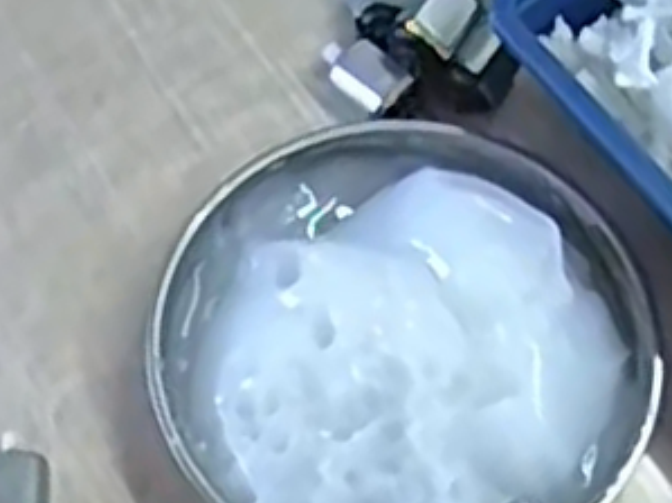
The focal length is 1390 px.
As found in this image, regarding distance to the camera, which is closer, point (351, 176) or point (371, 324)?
point (371, 324)

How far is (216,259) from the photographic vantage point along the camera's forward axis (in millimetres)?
394

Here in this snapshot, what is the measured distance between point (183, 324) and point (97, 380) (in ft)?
0.09

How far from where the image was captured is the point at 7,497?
1.176 feet

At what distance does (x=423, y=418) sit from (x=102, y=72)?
159mm

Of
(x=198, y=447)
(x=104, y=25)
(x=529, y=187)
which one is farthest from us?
(x=104, y=25)

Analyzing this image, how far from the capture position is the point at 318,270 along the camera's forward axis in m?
0.37

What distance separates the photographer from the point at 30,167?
421mm

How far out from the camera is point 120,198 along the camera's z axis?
415 mm

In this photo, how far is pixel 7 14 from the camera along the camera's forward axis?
1.467 ft

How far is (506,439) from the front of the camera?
14.00 inches

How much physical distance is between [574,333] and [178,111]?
14.3 cm

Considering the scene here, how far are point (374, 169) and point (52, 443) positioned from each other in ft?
0.40

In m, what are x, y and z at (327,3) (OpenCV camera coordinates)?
(-0.003, -0.078, 0.440)

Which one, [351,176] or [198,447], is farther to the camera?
[351,176]

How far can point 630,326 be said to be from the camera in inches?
15.09

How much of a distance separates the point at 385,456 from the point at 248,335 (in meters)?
0.05

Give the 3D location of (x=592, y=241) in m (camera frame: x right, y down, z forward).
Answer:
(0.072, -0.003, 0.390)

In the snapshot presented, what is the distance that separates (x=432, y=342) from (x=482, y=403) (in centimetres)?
2.0

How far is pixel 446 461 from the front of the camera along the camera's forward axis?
14.00 inches

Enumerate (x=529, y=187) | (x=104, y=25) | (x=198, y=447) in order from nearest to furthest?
1. (x=198, y=447)
2. (x=529, y=187)
3. (x=104, y=25)

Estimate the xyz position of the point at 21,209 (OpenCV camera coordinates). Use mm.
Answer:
(-94, -12, 414)

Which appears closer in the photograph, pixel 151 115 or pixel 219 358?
pixel 219 358
